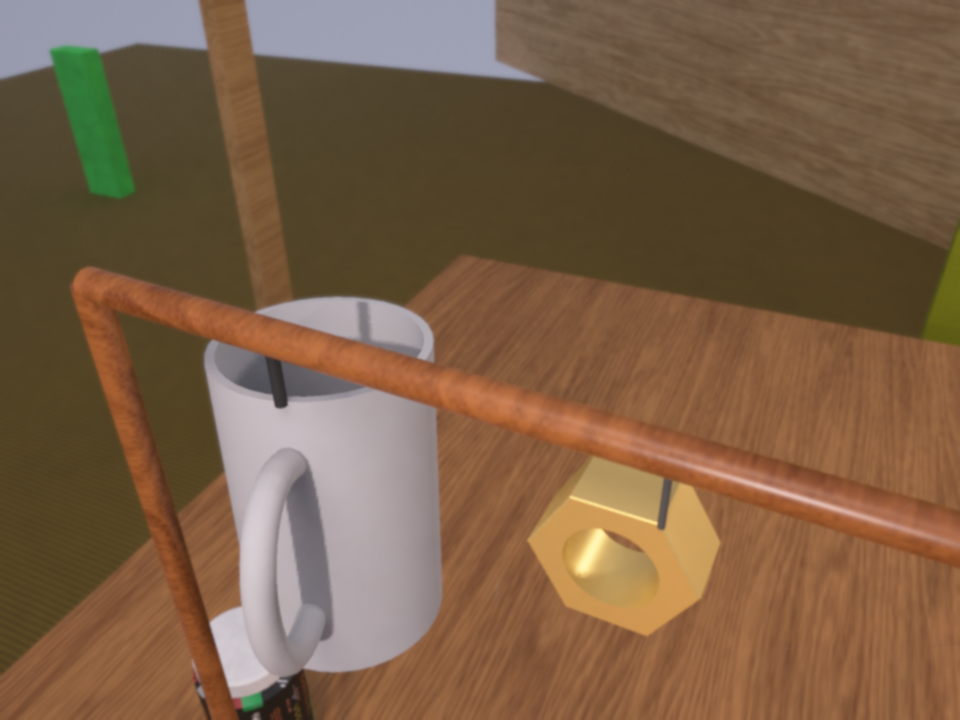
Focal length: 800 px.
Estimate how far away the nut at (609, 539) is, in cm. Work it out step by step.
Physical size ≈ 4.2 cm
Edge pixels: (543, 515), (708, 575)
Size in pixels = √((708 − 543)² + (575 − 515)²) = 176 px
Depth = focal length × physical size / size in pixels = 800 × 4.2 / 176 = 19.1 cm
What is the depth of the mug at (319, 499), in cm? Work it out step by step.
Physical size ≈ 6.7 cm
Edge pixels: (233, 513), (437, 481)
Size in pixels = √((437 − 233)² + (513 − 481)²) = 206 px
Depth = focal length × physical size / size in pixels = 800 × 6.7 / 206 = 26.0 cm
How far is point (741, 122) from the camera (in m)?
3.37
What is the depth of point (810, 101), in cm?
302.3
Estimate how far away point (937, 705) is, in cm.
59.3
